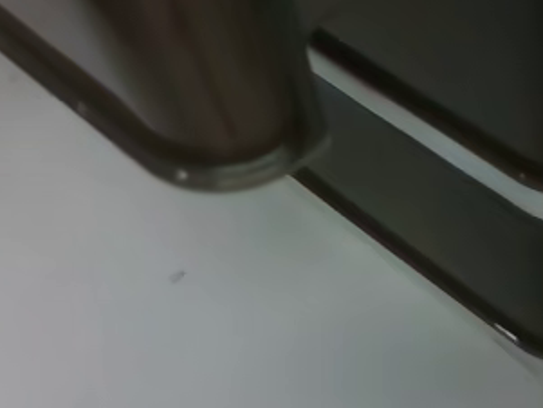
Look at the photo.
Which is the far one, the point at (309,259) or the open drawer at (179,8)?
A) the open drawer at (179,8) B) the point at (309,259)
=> B
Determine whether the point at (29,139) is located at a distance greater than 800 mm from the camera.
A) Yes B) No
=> B
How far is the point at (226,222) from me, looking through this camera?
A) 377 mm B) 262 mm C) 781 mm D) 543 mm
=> A
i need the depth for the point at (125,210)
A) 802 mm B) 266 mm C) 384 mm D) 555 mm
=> C
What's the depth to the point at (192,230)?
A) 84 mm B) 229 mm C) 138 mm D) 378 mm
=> D
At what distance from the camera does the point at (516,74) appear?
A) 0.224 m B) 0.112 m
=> A
